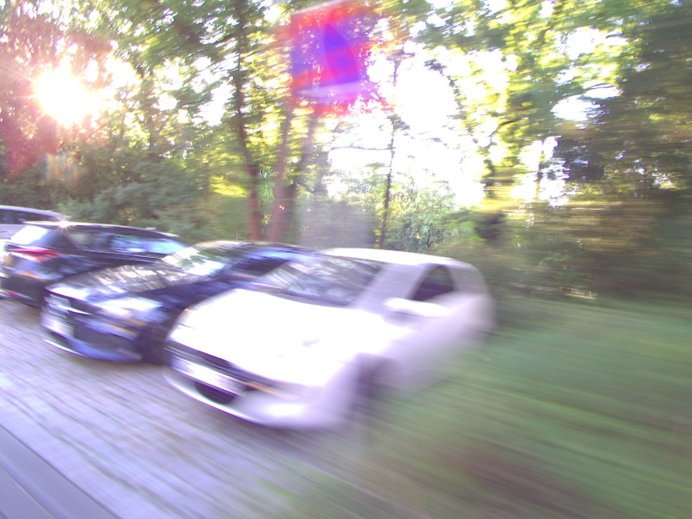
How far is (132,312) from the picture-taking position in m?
4.53

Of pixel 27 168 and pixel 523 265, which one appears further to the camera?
pixel 27 168

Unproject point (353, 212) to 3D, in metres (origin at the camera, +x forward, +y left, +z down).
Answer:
(9.22, -0.18, -0.97)

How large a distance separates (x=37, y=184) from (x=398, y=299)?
24535 mm

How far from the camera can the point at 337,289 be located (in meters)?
2.19

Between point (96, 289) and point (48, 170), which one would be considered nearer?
point (96, 289)

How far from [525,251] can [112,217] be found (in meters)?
15.6

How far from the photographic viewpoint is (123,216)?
61.7 ft

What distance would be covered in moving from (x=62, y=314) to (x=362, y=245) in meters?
6.01

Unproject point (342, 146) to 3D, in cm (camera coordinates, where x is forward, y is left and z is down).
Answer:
(226, 1, -57)

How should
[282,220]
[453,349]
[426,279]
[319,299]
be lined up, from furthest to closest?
[282,220] > [453,349] > [426,279] > [319,299]

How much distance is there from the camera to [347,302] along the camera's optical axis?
3.78 meters

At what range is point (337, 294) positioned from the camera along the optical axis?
7.11 ft

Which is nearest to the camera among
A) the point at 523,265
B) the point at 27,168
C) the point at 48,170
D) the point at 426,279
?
the point at 426,279

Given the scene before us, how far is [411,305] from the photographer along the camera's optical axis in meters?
3.85

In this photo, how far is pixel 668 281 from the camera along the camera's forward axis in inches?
171

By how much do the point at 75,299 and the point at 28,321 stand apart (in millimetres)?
2996

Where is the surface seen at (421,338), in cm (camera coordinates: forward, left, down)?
(413, -74, 75)

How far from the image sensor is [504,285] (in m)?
7.75

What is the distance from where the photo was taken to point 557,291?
7241 mm

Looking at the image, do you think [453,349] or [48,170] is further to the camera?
[48,170]

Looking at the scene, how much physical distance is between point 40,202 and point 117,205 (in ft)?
19.1

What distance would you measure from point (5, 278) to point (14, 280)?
0.27 m
